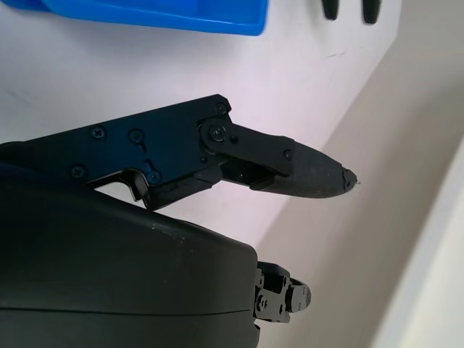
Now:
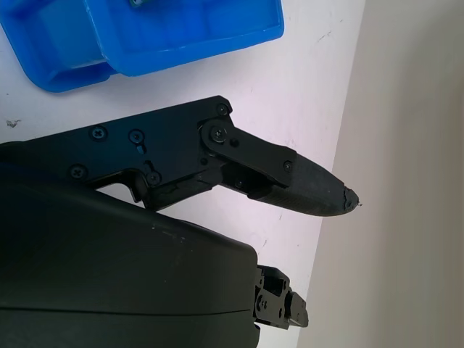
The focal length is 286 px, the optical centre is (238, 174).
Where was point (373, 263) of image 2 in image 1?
[303, 281]
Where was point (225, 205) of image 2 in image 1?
hidden
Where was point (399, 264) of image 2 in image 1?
[325, 290]
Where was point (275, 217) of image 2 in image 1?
[218, 204]
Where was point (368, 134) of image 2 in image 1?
[346, 164]
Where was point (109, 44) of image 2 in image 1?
out of view
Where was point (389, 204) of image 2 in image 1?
[338, 234]
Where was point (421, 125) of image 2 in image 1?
[397, 173]
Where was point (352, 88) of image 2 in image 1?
[349, 116]
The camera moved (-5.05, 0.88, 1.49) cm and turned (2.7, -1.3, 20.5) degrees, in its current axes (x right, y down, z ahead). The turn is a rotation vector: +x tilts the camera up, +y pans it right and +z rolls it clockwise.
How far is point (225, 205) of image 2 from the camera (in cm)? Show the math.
Same point in image 1: hidden, so can't triangulate
Estimated depth ≈ 29.5 cm
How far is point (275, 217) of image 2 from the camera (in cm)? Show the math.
Same point in image 1: (218, 204)
Lens distortion: small
With the camera's turn undone = (218, 204) rotated by (-2.7, 1.3, -20.5) degrees = (238, 221)
Disparity in x = 238 - 275 = -37 px
Pixels from centre = 238 - 238 = 0 px
Depth = (focal length · move right - pixels from centre · move ahead) / disparity = (286 · (-5.05) - 0 · 1.49) / (-37) = (-1444.3 - 0) / (-37) = -1444.3 / (-37) = 39.0 cm
